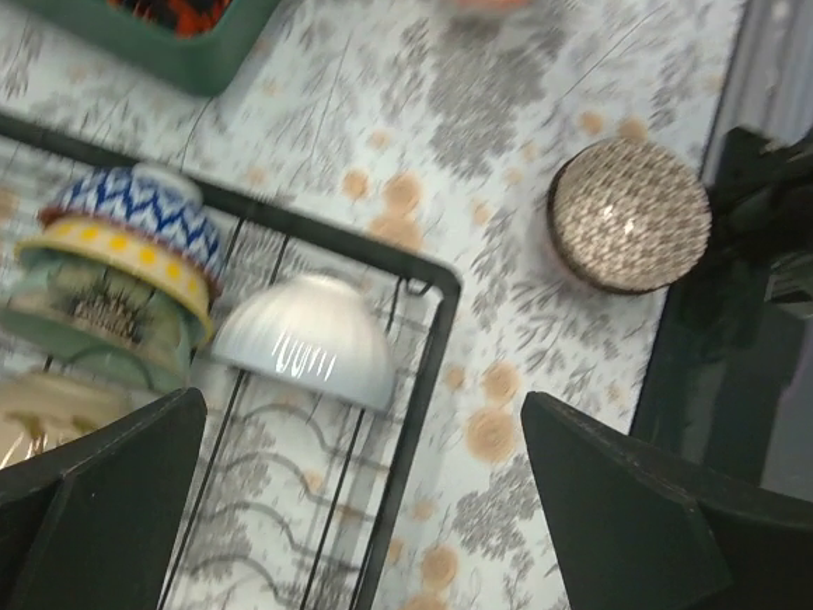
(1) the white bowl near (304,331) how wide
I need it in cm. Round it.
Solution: 9
